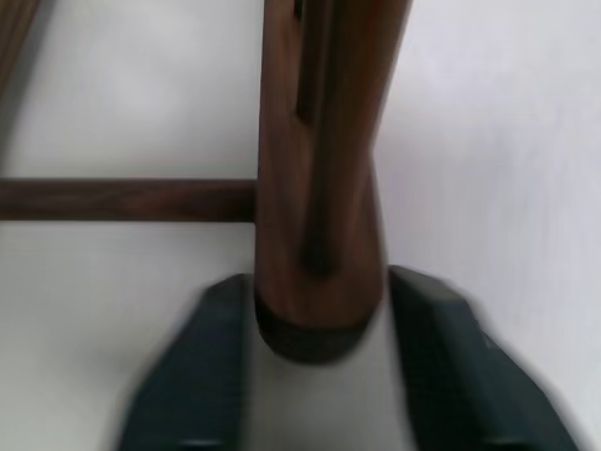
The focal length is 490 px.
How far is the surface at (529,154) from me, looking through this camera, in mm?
141 millimeters

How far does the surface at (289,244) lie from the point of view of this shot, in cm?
8.6 centimeters

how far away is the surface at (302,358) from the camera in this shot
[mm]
88 millimeters

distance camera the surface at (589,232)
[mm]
134 millimeters

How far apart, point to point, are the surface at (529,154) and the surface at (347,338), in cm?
8.9 centimeters

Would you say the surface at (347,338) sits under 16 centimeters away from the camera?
Yes

